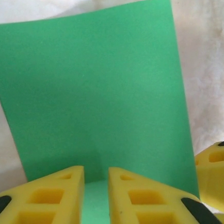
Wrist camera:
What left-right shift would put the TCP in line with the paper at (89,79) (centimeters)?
0.4 centimeters to the left

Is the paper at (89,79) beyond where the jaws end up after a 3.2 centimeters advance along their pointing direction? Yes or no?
no

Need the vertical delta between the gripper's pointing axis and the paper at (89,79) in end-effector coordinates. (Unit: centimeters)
4.2 centimeters up

